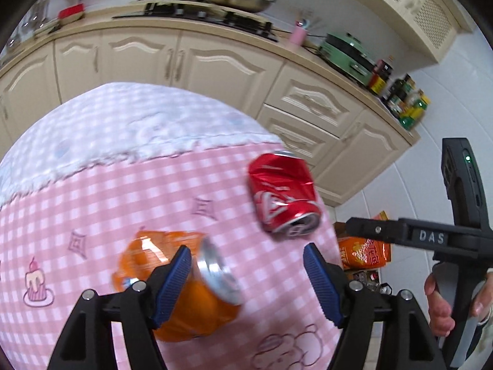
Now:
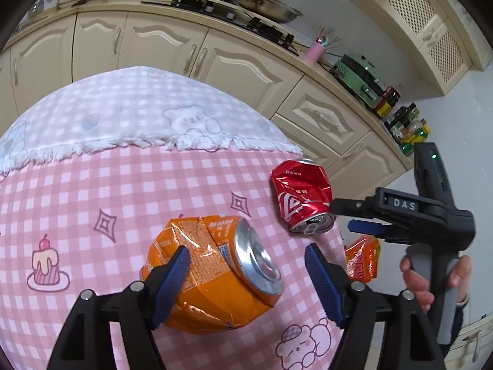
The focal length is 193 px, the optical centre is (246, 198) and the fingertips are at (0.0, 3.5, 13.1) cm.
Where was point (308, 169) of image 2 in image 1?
[287, 162]
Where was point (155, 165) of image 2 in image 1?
[118, 181]
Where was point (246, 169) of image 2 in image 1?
[212, 170]
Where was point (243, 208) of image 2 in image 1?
[207, 212]
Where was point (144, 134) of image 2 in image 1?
[106, 152]
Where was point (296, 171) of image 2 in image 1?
[273, 165]
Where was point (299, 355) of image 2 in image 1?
[281, 366]
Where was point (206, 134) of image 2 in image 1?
[169, 140]
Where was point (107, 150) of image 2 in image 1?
[77, 173]
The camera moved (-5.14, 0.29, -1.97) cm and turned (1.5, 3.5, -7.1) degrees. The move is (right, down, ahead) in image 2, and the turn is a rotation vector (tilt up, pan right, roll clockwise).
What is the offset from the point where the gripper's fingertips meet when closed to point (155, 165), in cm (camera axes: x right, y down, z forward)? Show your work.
Same point in image 1: (118, 181)
Lens distortion: too large to triangulate
Depth by eye: about 19.1 cm
Right of the camera: about -9.9 cm
Down from the camera: about -3.5 cm
Offset = (right, down, depth) - fingertips = (-9.9, -3.5, 19.1) - (0.0, 3.5, 13.1) = (-9.9, -7.0, 6.0) cm
Is that point where the fingertips would close? no
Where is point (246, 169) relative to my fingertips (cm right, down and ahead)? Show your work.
Same point in image 1: (212, 170)
Lens distortion: small
Without the rotation = (212, 170) rotated by (-1.5, -3.5, 7.1) degrees = (203, 170)
Disparity in x = 203 - 246 = -43 px
Pixels from centre = 203 - 246 = -43 px
Depth = (focal length * move right - pixels from centre * move ahead) / disparity = (193 * (-5.14) - (-43) * (-1.97)) / (-43) = (-992.02 - 84.71) / (-43) = -1076.73 / (-43) = 25.0 cm
Right of the camera = (x - centre x) * depth / focal length = (246 - 246) * 25.0 / 193 = 0.0 cm
Down from the camera = (y - centre y) * depth / focal length = (169 - 198) * 25.0 / 193 = -3.8 cm
Offset = (right, down, depth) - fingertips = (0.0, -3.8, 25.0) - (0.0, 3.5, 13.1) = (0.0, -7.3, 11.9) cm
Is that point where the fingertips would close? no
